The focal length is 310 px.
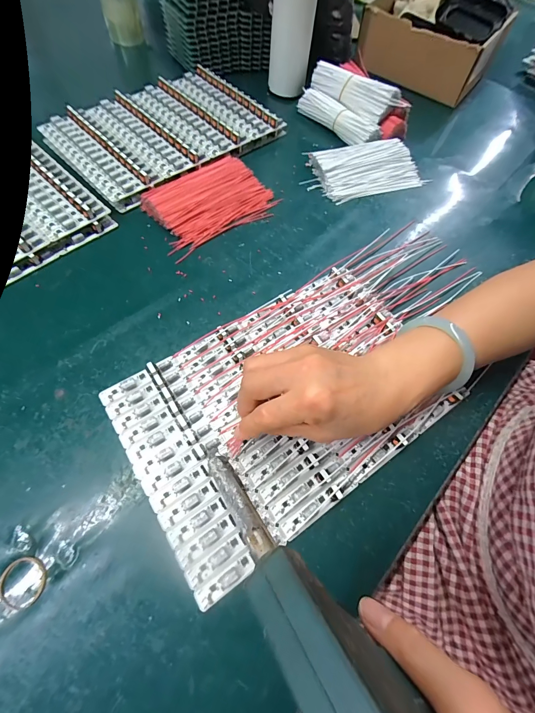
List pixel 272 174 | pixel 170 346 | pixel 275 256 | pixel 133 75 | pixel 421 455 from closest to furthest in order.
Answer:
1. pixel 421 455
2. pixel 170 346
3. pixel 275 256
4. pixel 272 174
5. pixel 133 75

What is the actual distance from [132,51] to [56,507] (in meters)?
0.745

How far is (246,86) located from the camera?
1.646 ft

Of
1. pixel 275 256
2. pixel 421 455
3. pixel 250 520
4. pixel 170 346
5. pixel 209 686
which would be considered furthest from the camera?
pixel 275 256

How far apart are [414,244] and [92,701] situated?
51.2cm

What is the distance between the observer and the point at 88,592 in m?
0.223

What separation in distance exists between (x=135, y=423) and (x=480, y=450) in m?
0.344

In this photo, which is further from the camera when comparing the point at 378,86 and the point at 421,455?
the point at 378,86

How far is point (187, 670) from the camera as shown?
0.208 metres

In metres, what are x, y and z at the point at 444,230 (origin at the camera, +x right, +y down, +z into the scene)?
(0.237, -0.169, 0.418)

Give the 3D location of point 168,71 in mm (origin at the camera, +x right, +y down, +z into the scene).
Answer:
(-180, -520, 571)

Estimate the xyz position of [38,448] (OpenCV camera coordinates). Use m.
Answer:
(-0.192, 0.077, 0.262)

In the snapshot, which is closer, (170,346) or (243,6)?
(170,346)

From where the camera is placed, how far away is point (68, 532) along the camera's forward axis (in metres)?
0.238

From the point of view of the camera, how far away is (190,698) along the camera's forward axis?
20.2 centimetres

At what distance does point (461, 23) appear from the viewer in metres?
0.516

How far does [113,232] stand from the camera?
1.215ft

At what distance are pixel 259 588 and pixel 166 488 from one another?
135 millimetres

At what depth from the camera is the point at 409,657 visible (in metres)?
0.154

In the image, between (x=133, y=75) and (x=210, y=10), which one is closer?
(x=210, y=10)

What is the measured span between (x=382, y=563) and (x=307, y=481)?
0.267ft

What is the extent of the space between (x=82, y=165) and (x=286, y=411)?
0.416 m

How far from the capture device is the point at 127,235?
1.224 ft
